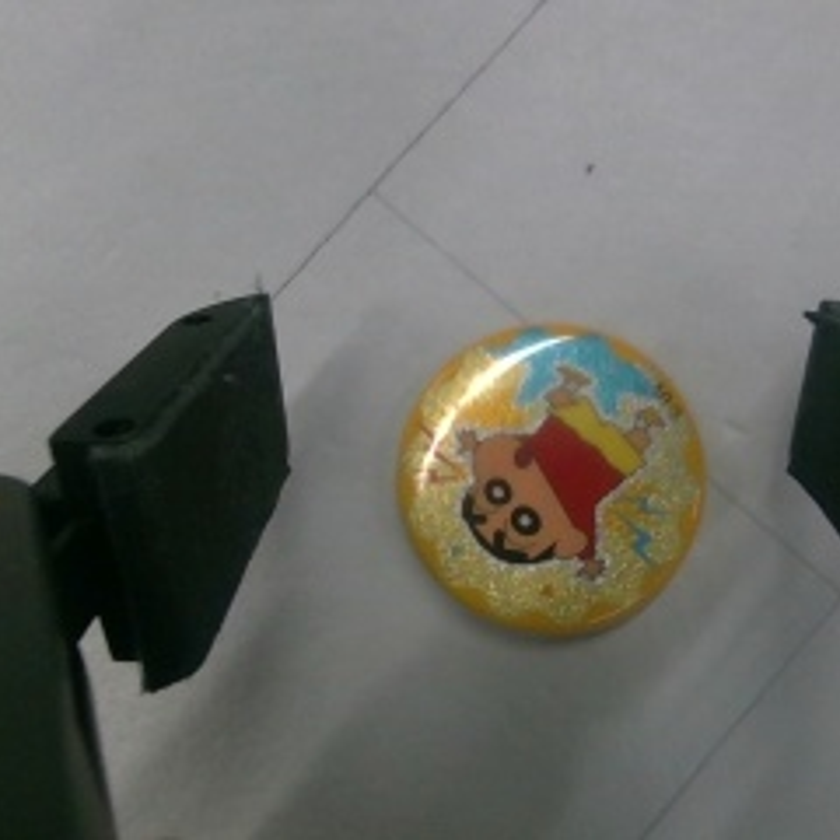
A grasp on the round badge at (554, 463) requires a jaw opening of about 1.7 in.
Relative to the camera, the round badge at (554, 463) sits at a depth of 4.2 in.
